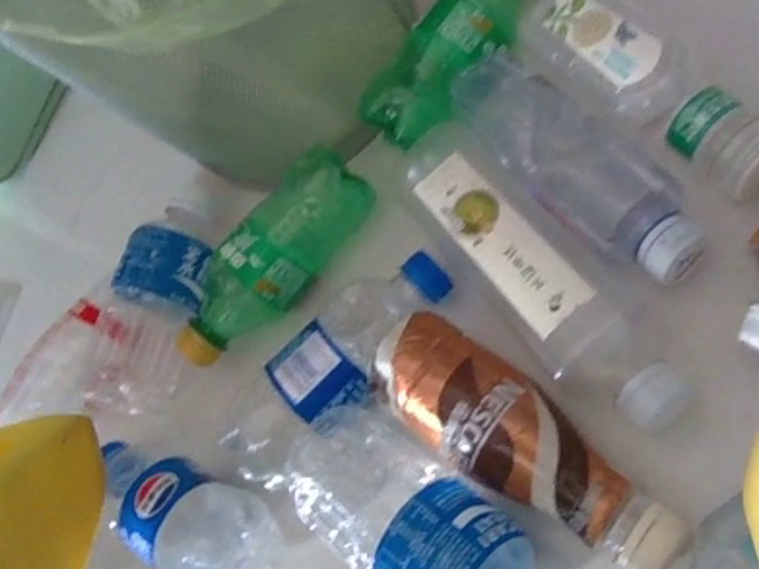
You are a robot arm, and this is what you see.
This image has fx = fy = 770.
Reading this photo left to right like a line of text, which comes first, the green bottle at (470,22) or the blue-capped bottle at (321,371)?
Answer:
the blue-capped bottle
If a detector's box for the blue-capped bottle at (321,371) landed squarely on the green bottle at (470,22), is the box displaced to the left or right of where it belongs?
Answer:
right
